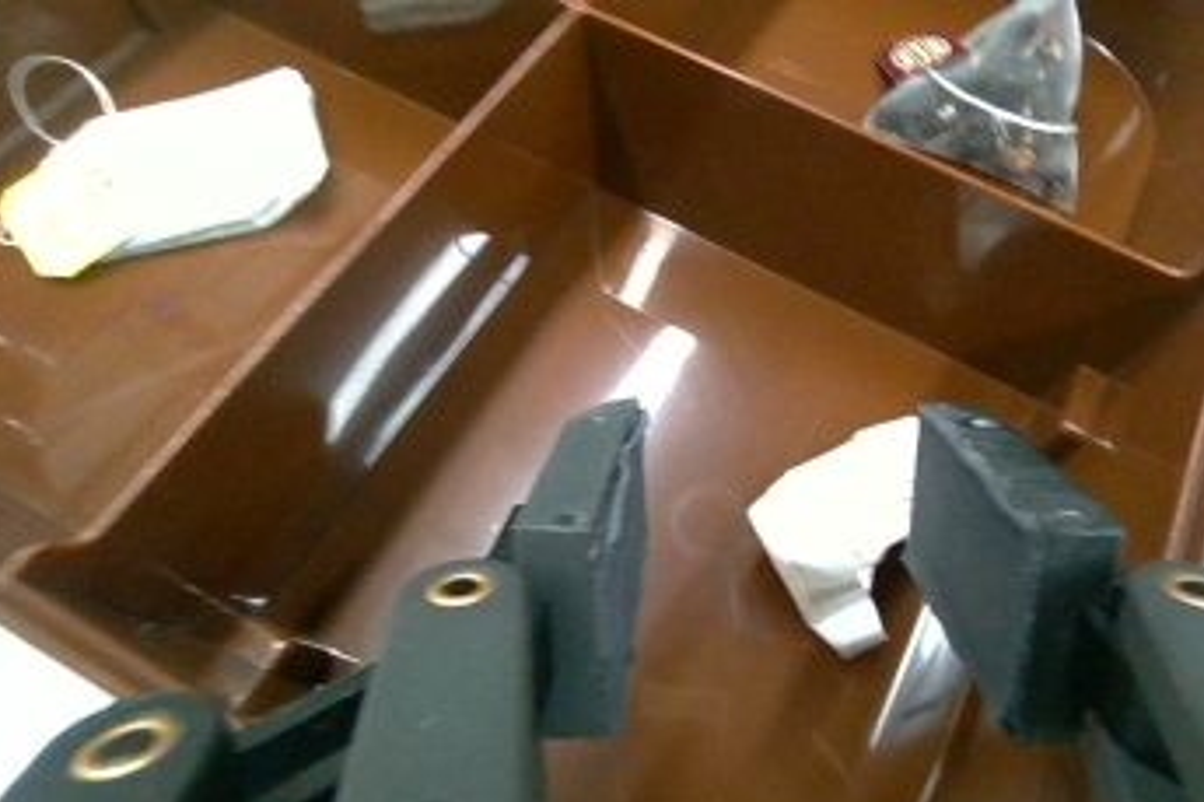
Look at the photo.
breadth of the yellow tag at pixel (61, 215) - 2.2 cm
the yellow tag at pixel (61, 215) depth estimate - 16.2 cm
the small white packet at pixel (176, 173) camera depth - 16.6 cm
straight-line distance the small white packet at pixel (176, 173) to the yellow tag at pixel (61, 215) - 2.4 cm
